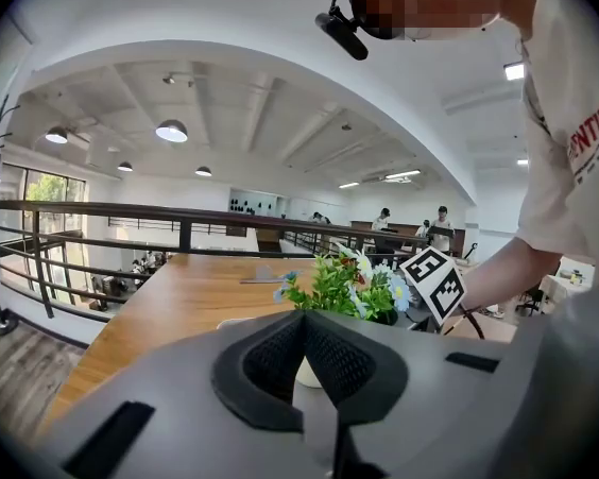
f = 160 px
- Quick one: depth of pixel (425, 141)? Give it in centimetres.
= 146.8
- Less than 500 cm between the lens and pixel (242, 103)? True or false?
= True.
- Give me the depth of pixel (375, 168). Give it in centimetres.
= 525.9
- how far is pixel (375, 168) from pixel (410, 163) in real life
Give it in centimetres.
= 133.1
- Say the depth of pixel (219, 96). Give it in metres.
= 2.706
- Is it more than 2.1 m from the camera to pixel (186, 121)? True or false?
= True.
